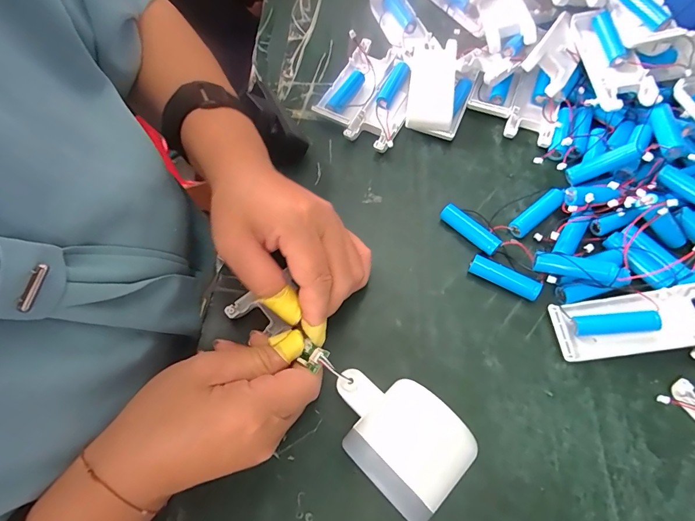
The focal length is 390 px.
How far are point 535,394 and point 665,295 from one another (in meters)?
0.112

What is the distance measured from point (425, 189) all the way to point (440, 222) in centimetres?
3.2

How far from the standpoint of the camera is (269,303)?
24.2 centimetres

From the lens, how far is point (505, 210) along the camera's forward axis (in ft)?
1.050

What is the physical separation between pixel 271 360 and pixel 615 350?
231 millimetres

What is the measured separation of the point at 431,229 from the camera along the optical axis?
1.039 feet

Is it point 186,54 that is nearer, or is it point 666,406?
point 666,406

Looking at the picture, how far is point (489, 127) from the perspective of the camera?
355mm

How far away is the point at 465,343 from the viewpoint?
0.915 ft

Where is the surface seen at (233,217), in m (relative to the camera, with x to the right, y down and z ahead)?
(-0.070, -0.026, 0.240)

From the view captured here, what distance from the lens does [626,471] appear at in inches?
9.54

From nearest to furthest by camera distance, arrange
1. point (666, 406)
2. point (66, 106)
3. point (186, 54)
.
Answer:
1. point (66, 106)
2. point (666, 406)
3. point (186, 54)

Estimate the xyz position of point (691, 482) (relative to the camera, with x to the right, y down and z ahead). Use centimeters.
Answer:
(20.8, 13.5, 23.8)

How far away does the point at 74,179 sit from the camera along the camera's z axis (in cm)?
21.6

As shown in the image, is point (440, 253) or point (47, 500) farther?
point (440, 253)

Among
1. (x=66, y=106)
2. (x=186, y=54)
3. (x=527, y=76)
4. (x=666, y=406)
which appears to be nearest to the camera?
(x=66, y=106)

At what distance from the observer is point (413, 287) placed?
0.982 ft

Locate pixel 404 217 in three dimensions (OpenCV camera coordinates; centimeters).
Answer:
(4.6, -3.5, 32.1)

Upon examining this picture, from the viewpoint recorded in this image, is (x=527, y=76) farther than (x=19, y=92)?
Yes

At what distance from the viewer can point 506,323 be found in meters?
0.284

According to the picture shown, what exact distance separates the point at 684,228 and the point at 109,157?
1.309ft

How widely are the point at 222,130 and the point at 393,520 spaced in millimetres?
274

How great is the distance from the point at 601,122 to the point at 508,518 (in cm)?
32.0
